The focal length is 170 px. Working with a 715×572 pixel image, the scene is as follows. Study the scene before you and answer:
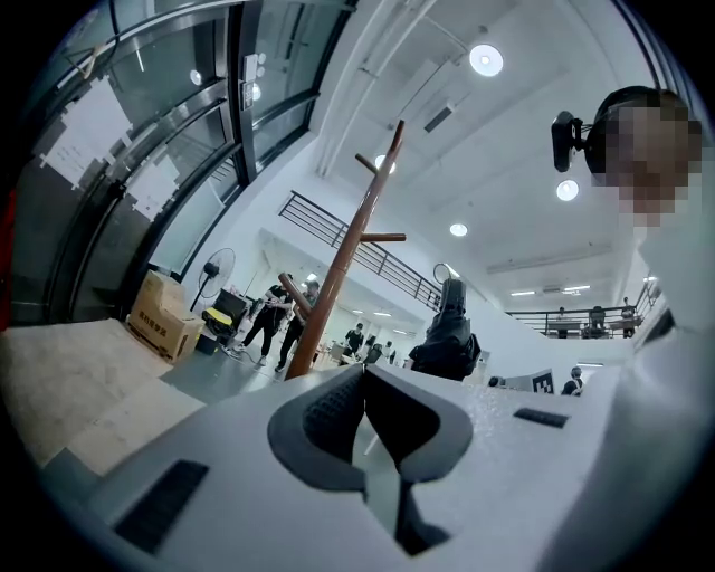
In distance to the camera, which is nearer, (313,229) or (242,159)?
(242,159)

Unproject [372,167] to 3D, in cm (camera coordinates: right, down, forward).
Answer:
(3.5, -31.0, 39.3)

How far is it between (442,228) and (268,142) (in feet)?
18.329

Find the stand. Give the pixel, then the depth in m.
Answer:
(341,268), 0.289 m

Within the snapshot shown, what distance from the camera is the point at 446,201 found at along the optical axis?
14.777ft

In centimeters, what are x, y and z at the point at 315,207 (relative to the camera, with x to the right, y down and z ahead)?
(-110.7, -195.2, 399.1)

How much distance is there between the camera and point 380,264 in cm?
468.3

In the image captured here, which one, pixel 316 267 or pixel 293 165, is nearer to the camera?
pixel 293 165

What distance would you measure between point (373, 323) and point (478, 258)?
497.6cm

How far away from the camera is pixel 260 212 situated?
2852mm

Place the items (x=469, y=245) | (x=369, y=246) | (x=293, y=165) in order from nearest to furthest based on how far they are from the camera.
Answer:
(x=293, y=165) < (x=369, y=246) < (x=469, y=245)

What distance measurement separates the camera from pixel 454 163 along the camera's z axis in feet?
11.286

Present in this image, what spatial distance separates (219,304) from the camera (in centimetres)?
220.8

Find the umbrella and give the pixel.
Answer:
[447,341]

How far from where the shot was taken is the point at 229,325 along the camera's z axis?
6.136 ft

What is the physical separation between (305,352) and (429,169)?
522.2 cm

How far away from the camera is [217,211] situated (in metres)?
1.968

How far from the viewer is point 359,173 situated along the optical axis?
4350 millimetres

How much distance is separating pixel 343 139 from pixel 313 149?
708mm
